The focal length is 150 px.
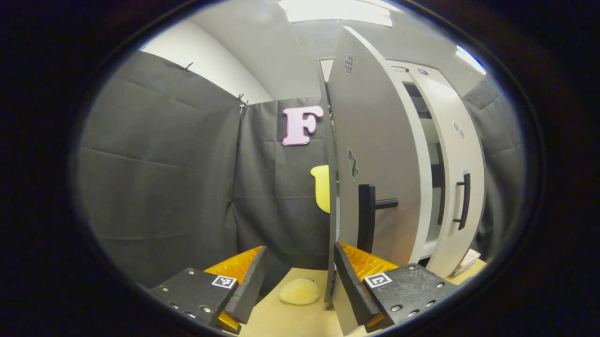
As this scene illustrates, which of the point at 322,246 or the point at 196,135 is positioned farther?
the point at 322,246

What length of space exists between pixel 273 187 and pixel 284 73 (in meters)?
2.356

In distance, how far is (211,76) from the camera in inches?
43.58

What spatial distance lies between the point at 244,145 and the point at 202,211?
0.582 meters

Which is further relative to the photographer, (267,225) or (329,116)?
(267,225)

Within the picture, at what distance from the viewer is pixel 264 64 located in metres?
1.786

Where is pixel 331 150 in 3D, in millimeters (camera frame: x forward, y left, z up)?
(360, -78, 58)

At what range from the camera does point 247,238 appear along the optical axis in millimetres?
844

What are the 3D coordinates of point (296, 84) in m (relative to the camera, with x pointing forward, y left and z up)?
(2.428, 0.065, 1.863)

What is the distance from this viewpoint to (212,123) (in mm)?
831

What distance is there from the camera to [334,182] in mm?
346

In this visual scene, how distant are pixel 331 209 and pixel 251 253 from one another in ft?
0.828

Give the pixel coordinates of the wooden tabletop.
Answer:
[281,318]

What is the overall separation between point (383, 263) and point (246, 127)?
1.166 meters

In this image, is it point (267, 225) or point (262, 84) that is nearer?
point (267, 225)

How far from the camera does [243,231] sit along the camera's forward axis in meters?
0.854

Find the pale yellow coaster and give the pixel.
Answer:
(298,291)

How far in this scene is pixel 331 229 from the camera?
0.338 metres

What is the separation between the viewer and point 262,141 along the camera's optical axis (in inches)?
39.38
